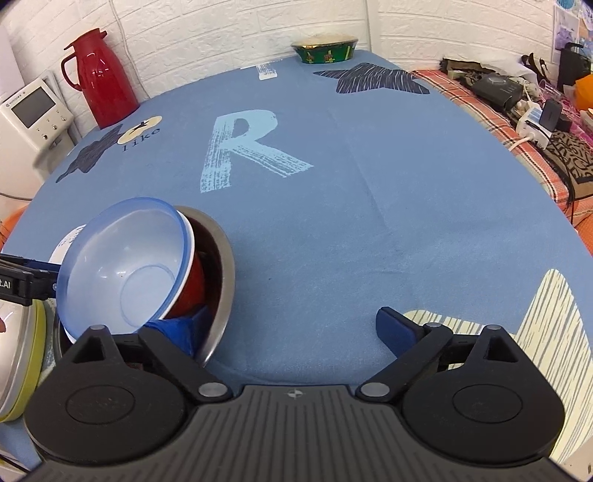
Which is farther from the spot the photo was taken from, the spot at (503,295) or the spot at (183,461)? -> The spot at (503,295).
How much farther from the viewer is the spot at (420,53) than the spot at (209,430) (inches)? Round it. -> Around 23 inches.
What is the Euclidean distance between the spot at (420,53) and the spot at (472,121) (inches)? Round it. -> Around 22 inches.
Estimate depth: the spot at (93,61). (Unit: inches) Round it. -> Around 18 inches.
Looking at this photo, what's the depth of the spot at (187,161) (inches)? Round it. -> Around 12 inches.
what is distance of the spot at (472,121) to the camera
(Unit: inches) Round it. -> Around 11 inches.
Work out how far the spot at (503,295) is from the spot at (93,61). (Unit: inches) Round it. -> Around 35 inches.
